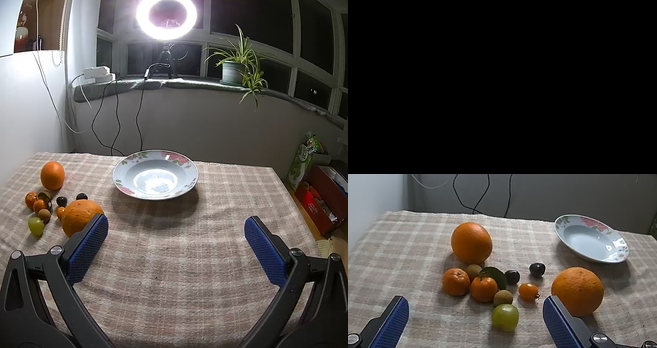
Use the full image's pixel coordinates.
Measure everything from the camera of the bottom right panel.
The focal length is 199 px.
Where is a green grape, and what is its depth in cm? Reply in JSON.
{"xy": [505, 316], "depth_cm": 21.7}
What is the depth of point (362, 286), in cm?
26.8
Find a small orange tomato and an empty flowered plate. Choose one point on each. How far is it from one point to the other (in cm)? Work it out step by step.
Small orange tomato: pixel (528, 290), depth ≈ 26.4 cm
Empty flowered plate: pixel (593, 238), depth ≈ 40.3 cm
Difference across the image ≈ 21.2 cm
Depth difference = 40.3 − 26.4 = 13.9 cm
Straight-line distance = √(difference across the image² + depth difference²) = √(21.2² + 13.9²) = 25.4 cm
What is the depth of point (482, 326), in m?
0.232
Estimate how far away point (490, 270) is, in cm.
27.2
